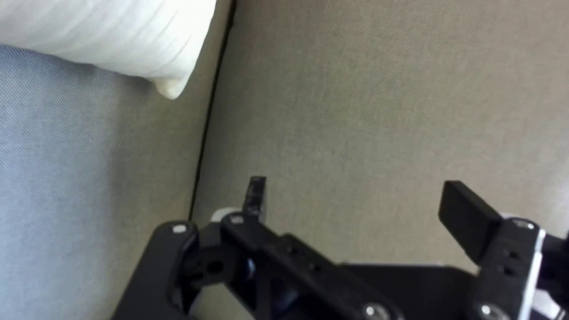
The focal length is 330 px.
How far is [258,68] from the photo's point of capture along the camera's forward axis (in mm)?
329

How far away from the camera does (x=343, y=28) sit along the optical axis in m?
0.283

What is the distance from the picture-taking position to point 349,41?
0.928 feet

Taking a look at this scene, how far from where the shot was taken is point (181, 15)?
0.607 ft

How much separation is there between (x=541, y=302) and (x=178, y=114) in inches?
15.73

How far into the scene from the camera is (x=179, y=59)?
0.208 meters

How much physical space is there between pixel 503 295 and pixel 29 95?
27.1 centimetres

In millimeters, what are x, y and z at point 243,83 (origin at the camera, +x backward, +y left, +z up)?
(-341, 45, 81)

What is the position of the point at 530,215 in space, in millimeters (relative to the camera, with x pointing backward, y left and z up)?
(-290, -216, -49)

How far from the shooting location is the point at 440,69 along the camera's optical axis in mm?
269

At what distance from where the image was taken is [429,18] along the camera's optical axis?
0.866ft

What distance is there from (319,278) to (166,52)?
6.58 inches

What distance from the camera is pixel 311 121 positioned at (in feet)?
1.009

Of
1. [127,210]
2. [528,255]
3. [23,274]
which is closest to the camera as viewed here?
[528,255]

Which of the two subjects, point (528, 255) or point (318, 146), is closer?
point (528, 255)

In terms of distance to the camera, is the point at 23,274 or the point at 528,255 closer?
the point at 528,255

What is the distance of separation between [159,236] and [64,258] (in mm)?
230

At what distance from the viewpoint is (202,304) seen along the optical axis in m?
0.401

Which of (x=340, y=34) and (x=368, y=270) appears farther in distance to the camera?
(x=340, y=34)

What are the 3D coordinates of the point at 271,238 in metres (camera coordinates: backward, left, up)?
(-0.099, 0.004, -0.024)

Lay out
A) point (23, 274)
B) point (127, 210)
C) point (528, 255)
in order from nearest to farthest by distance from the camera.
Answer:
point (528, 255) → point (23, 274) → point (127, 210)

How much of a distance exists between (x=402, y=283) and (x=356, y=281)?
0.019 metres

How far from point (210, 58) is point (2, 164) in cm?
20.4
